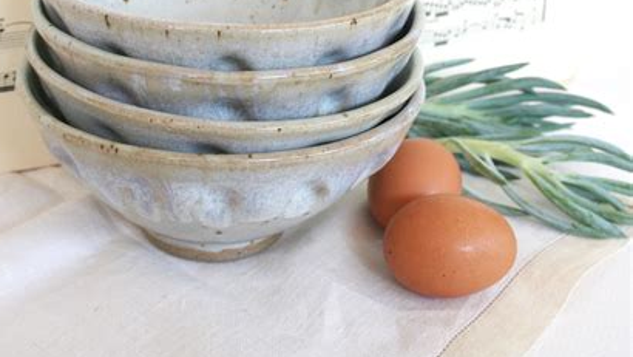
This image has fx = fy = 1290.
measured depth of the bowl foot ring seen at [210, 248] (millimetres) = 579
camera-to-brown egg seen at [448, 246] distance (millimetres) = 542
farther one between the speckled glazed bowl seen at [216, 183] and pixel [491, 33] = pixel [491, 33]
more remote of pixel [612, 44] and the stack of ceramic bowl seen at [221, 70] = pixel [612, 44]
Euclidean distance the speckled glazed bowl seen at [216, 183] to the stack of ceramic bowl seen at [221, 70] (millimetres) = 44
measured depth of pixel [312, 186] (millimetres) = 524
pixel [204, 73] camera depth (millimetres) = 492
